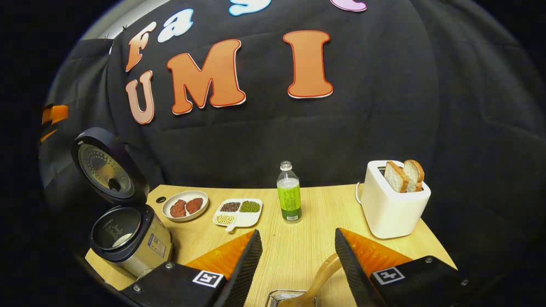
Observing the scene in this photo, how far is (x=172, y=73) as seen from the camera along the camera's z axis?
0.60m

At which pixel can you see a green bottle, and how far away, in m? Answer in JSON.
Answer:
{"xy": [290, 194], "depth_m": 0.432}

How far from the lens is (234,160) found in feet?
2.36

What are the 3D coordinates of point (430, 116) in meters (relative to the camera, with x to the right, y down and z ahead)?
(0.659, -0.184, 0.501)

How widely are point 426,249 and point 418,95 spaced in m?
0.64

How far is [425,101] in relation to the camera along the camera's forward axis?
48.4 centimetres

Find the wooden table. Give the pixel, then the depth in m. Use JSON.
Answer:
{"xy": [316, 222], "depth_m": 0.458}

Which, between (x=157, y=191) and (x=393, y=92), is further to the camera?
(x=157, y=191)

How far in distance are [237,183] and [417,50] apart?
1.04 metres

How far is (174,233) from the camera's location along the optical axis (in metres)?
0.45

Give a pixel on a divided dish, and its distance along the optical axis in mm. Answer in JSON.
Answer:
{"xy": [238, 212], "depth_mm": 535}

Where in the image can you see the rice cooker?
(131,238)

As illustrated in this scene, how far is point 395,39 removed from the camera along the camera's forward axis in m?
0.41

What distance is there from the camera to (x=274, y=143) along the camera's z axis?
2.183ft

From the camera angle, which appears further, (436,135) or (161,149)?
(161,149)

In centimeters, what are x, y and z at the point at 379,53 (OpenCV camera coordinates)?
(38.1, -42.8, 46.2)

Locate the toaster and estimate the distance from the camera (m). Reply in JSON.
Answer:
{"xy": [393, 205], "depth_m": 0.286}

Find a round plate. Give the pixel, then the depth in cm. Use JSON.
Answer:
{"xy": [184, 205], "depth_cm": 59.3}

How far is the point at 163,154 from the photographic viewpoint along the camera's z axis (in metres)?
0.78

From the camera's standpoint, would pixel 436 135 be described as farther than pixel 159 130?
No

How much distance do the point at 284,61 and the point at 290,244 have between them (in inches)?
25.33

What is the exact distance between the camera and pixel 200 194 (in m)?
0.65

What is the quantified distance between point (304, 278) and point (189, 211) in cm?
45.6
